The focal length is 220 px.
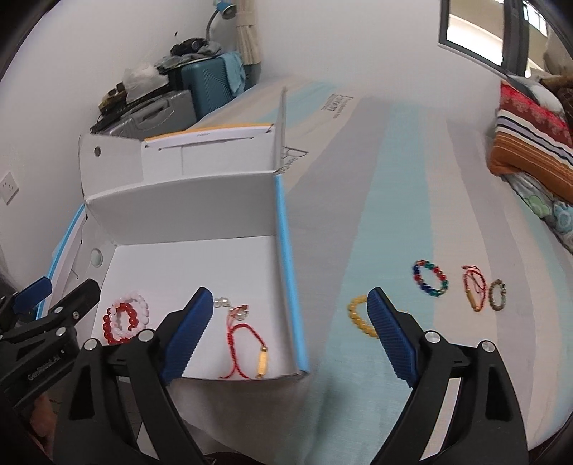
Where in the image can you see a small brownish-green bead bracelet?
(497, 295)

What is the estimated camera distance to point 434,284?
289 millimetres

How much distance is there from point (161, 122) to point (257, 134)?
532mm

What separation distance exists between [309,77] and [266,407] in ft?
4.380

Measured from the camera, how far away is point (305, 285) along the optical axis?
297 mm

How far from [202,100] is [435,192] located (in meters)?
0.987

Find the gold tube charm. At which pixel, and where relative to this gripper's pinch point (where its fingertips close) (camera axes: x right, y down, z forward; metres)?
(263,362), offset (-0.035, 0.115, 0.094)

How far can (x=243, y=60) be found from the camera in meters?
0.887

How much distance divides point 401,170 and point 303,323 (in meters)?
0.469

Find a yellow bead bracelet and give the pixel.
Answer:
(356, 314)

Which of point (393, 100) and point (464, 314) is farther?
point (393, 100)

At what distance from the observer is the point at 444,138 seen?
27.02 inches

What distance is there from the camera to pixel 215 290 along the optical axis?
28.7cm

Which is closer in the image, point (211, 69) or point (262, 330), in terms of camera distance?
point (262, 330)

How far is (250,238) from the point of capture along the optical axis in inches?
13.73

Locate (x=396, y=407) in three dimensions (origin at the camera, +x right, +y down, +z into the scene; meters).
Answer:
(0.125, 0.211, 0.180)

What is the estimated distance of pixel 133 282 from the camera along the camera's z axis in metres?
0.285

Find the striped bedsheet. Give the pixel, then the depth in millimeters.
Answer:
(394, 179), 487 millimeters

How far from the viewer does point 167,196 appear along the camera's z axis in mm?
272

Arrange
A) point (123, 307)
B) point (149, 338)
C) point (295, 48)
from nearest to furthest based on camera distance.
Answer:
1. point (149, 338)
2. point (123, 307)
3. point (295, 48)

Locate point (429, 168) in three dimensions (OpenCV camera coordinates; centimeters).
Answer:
(40.3, -18.9, 53.9)
